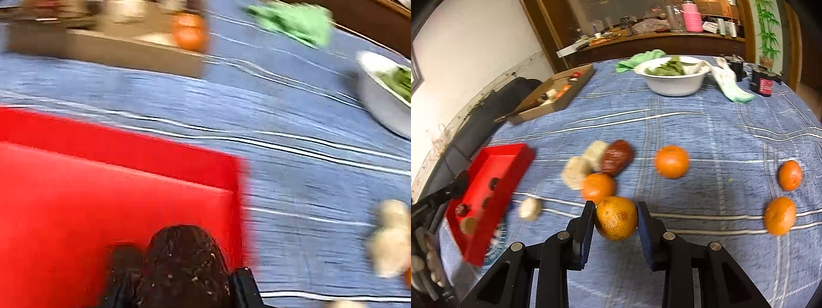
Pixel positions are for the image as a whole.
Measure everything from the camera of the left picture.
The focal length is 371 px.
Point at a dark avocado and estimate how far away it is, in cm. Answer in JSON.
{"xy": [183, 304], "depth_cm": 9.9}
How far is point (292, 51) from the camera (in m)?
0.488
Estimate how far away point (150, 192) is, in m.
0.244
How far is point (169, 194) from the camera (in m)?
0.247
